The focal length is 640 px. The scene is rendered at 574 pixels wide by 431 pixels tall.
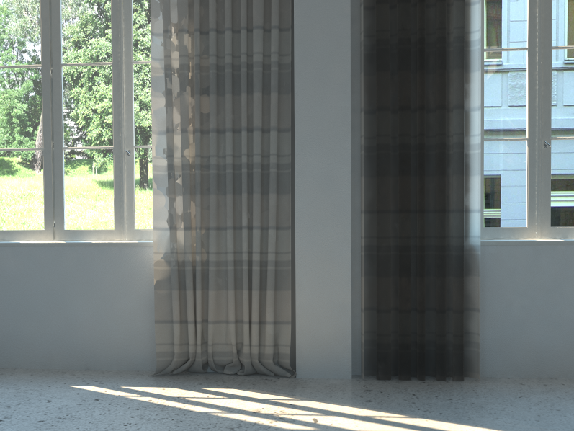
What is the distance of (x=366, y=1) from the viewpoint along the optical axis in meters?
4.37

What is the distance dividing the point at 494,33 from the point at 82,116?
2948mm

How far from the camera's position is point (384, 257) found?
4.22m

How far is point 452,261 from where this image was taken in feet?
14.1

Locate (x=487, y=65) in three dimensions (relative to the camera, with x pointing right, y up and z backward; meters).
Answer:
(1.36, 1.02, -4.42)

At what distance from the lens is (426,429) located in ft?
10.5

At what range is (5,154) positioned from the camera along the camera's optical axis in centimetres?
470

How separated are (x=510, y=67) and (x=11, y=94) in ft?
11.7

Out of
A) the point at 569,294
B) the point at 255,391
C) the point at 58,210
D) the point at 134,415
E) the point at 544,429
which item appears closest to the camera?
the point at 544,429

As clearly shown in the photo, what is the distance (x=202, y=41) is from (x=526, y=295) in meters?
2.79

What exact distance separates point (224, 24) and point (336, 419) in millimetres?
2714

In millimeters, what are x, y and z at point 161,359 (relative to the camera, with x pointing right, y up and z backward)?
(-859, -985, -4319)

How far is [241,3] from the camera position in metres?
4.37

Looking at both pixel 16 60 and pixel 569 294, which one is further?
pixel 16 60

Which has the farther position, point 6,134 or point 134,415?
point 6,134

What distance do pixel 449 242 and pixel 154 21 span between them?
2.53 meters

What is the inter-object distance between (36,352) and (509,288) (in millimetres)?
3356

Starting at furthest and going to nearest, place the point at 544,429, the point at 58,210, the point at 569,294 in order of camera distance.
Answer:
the point at 58,210
the point at 569,294
the point at 544,429

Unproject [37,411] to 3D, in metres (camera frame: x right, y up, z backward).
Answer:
(-1.41, -1.10, -3.52)

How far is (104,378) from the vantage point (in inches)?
168

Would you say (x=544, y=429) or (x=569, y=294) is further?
(x=569, y=294)

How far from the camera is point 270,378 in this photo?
4.28 meters

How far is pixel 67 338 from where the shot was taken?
4.54 meters
